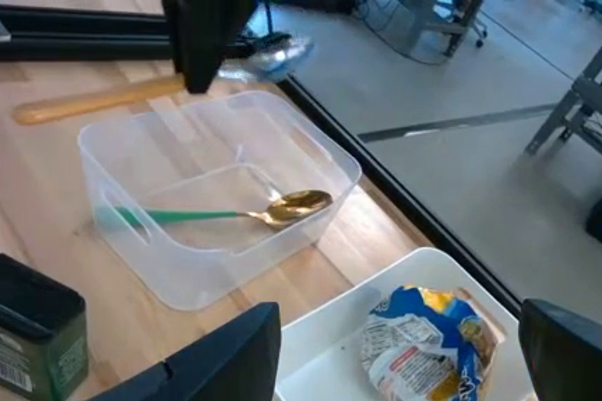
How far left or right, up or down, and forward or back must the fingertips move to reach the dark green tin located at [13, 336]? Use cm. Answer: left 18.5 cm, then down 6.2 cm, then forward 9.6 cm
For alignment with the white tray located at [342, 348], how should the TCP move sideways and vertically in the tool frame? Use cm. Answer: left 3.2 cm, then down 15.2 cm
Measure the gap from the fingertips to the green handle. Use cm. Answer: 35.7 cm
What's the along-axis gap between the gripper tips and the white tray? Use cm. Answer: 22.6 cm
